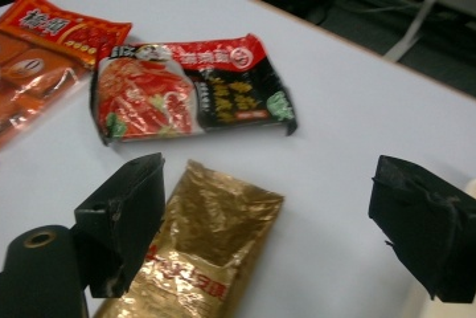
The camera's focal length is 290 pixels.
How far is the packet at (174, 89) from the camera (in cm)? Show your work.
True span ≈ 19.3 cm
Edge pixels: (93, 93), (281, 84)
Span in the image = sqrt((281 - 93)^2 + (93 - 84)^2) = 188 px
Distance from the camera = focal length * true span / span in the image = 290 * 19.3 / 188 = 29.8 cm
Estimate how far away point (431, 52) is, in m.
1.522
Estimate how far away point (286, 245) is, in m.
0.241
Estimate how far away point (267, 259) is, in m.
0.234
